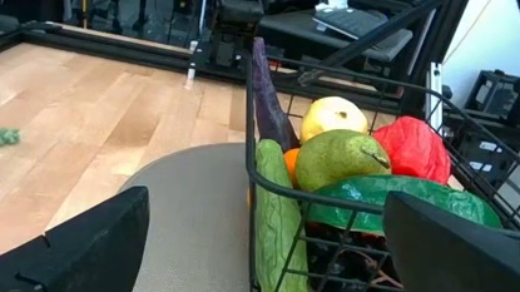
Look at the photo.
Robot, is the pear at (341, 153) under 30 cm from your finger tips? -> yes
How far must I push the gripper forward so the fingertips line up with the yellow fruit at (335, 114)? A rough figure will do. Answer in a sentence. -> Along where the gripper points, the separation between its tips and the yellow fruit at (335, 114) is 0.32 m.
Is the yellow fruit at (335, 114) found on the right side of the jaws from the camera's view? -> yes
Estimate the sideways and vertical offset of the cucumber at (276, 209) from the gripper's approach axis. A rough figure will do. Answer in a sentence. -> The alignment correction needed for the cucumber at (276, 209) in the end effector's frame is 0.02 m to the right and 0.11 m down.
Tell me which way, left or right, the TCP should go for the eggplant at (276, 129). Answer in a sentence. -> The side of the gripper that the eggplant at (276, 129) is on is the right.
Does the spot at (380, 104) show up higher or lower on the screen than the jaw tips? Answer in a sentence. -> In the photo, the spot at (380, 104) appears higher than the jaw tips.
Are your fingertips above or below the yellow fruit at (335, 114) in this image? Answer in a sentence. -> In the image, the fingertips are below the yellow fruit at (335, 114).
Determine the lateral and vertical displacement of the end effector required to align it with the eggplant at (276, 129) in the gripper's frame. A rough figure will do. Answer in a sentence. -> The sideways and vertical offset from the gripper's axis to the eggplant at (276, 129) is 0.04 m to the right and 0.09 m down.
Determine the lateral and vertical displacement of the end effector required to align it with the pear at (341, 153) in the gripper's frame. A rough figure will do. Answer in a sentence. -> To center the pear at (341, 153) on the tool axis, the gripper moves 0.08 m to the right and 0.07 m down.
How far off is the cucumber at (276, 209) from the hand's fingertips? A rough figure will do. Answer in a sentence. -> The gap from the gripper tips to the cucumber at (276, 209) is around 0.22 m.
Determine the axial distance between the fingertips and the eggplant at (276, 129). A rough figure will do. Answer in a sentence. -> Counting only the direction the gripper points, the eggplant at (276, 129) is ahead of the jaw tips by 0.32 m.
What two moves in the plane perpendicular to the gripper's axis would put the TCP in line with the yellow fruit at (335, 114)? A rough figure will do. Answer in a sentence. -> To line the gripper up with the yellow fruit at (335, 114) in its own frame, it should move 0.10 m to the right and 0.07 m down.
